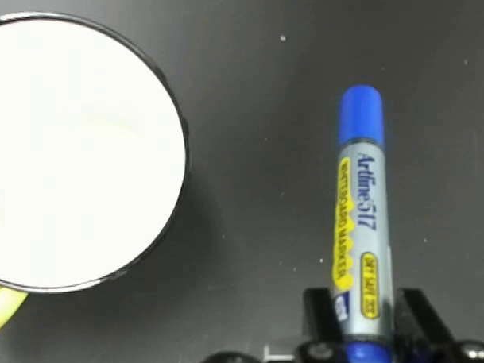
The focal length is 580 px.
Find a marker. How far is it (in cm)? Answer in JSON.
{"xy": [363, 276], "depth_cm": 18.2}
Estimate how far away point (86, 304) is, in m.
0.285
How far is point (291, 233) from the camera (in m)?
0.300
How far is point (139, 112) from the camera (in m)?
0.204
